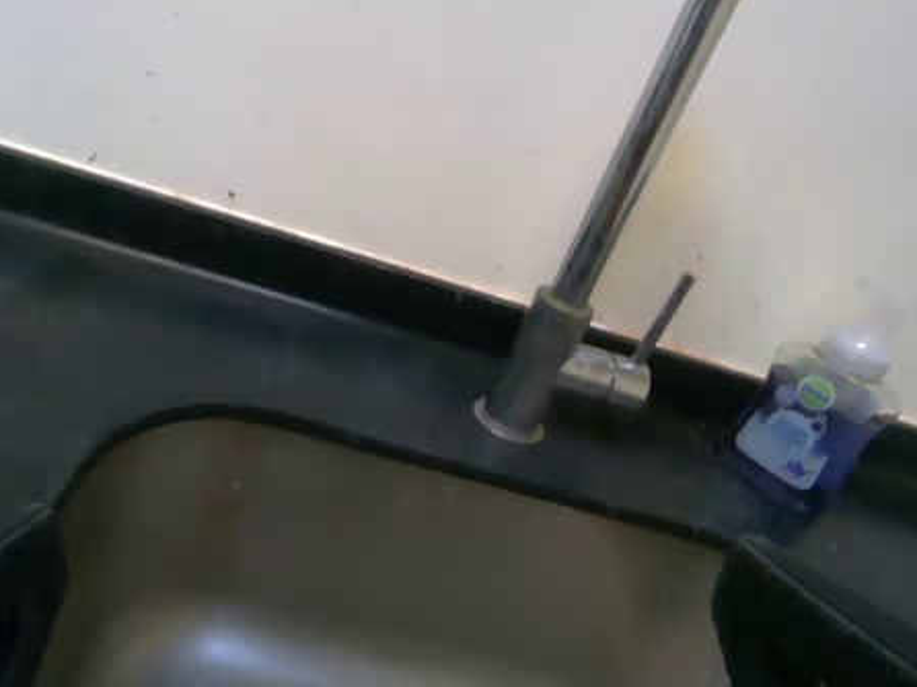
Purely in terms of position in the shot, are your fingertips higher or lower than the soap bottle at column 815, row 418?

Lower.

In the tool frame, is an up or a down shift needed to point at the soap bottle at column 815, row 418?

Down.

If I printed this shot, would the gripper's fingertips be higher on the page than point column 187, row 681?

Yes.

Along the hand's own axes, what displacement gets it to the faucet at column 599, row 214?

Right by 10.7 cm / down by 4.3 cm / forward by 27.8 cm.

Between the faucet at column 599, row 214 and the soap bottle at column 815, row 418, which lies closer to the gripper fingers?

The faucet.

